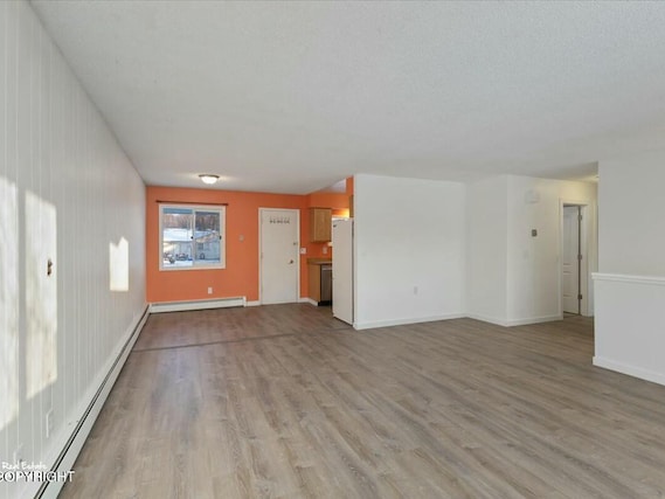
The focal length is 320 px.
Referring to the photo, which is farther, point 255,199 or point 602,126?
point 255,199

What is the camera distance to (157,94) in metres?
2.37

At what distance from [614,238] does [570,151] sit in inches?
53.1

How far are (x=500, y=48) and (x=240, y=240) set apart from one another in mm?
5872

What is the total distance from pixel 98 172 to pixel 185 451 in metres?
2.35

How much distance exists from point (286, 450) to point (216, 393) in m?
1.08

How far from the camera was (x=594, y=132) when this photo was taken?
3.32 metres

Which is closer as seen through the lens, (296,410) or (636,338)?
(296,410)

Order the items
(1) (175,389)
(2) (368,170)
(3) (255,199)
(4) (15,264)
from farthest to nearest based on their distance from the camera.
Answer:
(3) (255,199), (2) (368,170), (1) (175,389), (4) (15,264)

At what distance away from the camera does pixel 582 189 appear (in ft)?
19.7

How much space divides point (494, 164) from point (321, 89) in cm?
328

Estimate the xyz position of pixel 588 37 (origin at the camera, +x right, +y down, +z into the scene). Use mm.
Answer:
(1379, -1143, 1800)

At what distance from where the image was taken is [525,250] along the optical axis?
5436 millimetres

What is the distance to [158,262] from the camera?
6226 mm

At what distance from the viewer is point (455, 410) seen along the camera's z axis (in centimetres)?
261

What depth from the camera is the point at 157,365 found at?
3.49 meters

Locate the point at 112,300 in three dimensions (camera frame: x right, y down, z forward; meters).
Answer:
(-2.23, 0.52, 3.17)

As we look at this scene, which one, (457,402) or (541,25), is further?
(457,402)

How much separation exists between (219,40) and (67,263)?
1.65m

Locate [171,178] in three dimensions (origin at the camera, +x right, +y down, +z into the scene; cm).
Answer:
(-278, -122, 542)

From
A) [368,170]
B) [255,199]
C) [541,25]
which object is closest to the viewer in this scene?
[541,25]

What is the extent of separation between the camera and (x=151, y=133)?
3.22 meters

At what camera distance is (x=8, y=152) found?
1.31 meters
